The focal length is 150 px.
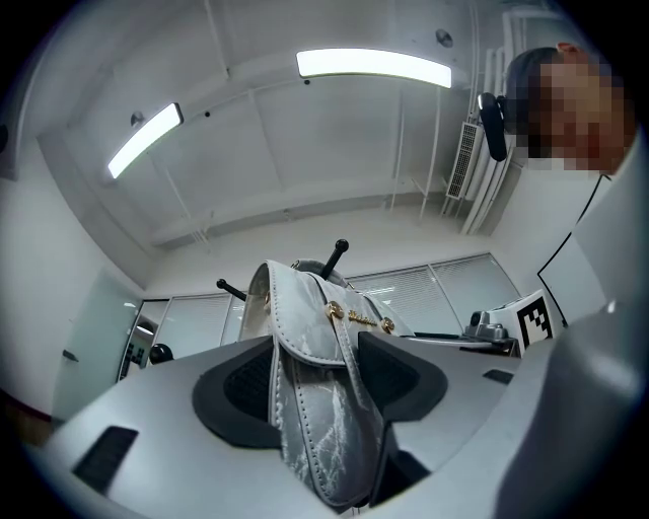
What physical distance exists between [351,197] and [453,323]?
76.70 inches

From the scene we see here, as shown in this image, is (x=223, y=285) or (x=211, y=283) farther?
(x=211, y=283)

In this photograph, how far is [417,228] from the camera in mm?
1992

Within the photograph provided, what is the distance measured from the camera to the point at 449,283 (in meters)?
1.419

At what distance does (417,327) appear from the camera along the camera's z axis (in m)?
1.196

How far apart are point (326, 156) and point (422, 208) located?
4.866 feet

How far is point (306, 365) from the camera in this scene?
83mm

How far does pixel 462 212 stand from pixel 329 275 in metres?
3.114

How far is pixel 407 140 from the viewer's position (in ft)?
5.104

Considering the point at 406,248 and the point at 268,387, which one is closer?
the point at 268,387

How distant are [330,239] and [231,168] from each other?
5.368 feet

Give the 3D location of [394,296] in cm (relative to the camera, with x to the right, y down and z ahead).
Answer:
(71.0, 37.2, 141.5)

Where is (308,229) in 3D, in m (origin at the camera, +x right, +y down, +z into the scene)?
(-0.214, -0.435, 2.221)

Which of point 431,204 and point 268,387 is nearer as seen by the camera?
point 268,387

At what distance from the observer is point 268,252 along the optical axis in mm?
2033

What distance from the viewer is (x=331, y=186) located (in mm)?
2003

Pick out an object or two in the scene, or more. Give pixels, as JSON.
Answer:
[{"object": "bag", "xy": [314, 406]}]

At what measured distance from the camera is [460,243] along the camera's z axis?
5.711 feet
